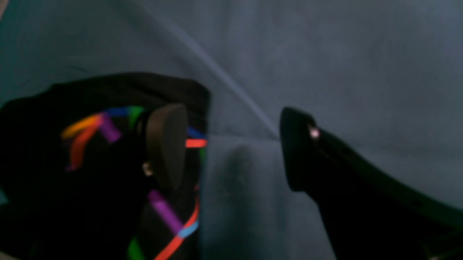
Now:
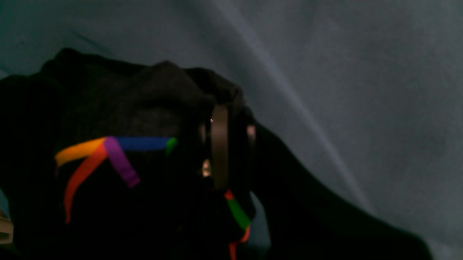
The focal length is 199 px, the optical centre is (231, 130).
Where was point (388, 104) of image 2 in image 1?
[283, 62]
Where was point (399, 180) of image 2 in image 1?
[299, 107]
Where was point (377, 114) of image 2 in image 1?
[278, 69]
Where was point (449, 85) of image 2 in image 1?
[314, 43]
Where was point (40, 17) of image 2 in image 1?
[50, 55]
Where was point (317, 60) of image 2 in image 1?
[238, 45]
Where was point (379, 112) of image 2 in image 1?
[279, 68]
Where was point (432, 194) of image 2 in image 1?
[320, 112]
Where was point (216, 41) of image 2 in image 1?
[174, 47]
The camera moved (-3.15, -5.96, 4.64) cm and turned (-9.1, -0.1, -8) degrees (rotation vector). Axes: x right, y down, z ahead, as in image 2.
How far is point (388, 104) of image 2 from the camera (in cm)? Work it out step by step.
Match in image 1: (283, 62)
Lens distortion: small
Without the rotation = (283, 62) rotated by (9.1, 0.1, 8) degrees = (299, 33)
Shift in x = 299 − 388 = -89 px
Pixels from centre = 299 − 231 = 68 px
Depth = (focal length × move right − pixels from centre × move ahead) ÷ shift = (199 × (-3.15) − 68 × 4.64) ÷ (-89) = (-626.85 − 315.52) ÷ (-89) = -942.37 ÷ (-89) = 10.6 cm
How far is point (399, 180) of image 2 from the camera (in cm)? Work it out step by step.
Match in image 1: (299, 107)
Lens distortion: small
Without the rotation = (299, 107) rotated by (9.1, 0.1, 8) degrees = (306, 84)
Shift in y = 84 − 180 = -96 px
Pixels from centre = 84 − 130 = -46 px
Depth = (focal length × move down − pixels from centre × move ahead) ÷ shift = (199 × (-5.96) − (-46) × 4.64) ÷ (-96) = (-1186.04 − (-213.44)) ÷ (-96) = -972.6 ÷ (-96) = 10.1 cm
